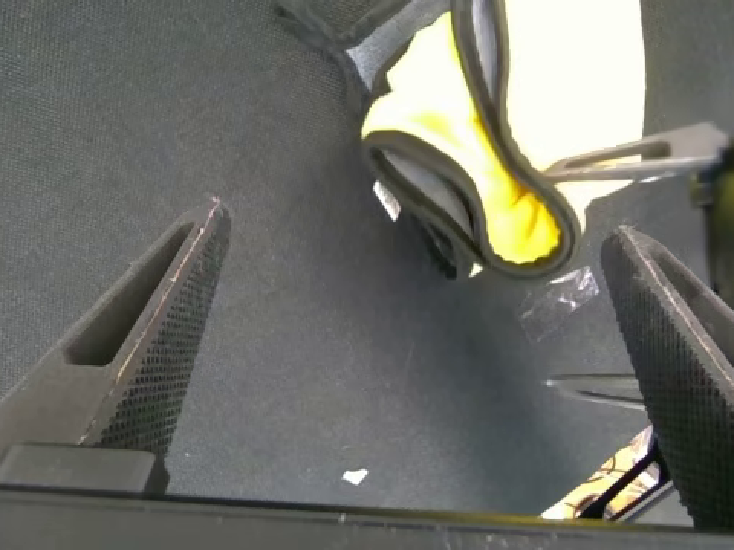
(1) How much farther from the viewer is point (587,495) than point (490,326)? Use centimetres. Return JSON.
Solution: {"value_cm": 6.0}
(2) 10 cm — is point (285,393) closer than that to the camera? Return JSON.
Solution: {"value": false}
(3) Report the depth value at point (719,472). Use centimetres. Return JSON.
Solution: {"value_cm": 7.9}
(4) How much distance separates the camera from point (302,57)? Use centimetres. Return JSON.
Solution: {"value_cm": 25.3}
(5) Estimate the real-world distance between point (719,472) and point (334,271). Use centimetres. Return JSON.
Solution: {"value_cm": 22.1}
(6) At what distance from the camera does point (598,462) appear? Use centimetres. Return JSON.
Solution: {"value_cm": 37.4}
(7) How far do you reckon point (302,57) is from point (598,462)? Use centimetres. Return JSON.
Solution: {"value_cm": 35.1}
